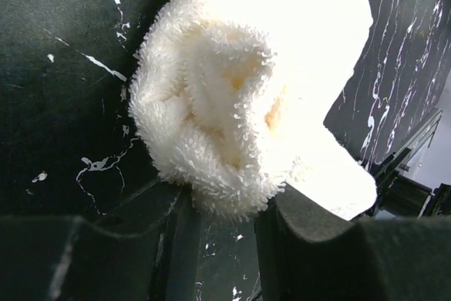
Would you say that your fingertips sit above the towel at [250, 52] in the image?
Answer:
No.
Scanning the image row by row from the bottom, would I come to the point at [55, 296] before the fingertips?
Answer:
Yes.
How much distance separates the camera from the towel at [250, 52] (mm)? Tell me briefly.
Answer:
Close to 98 mm.
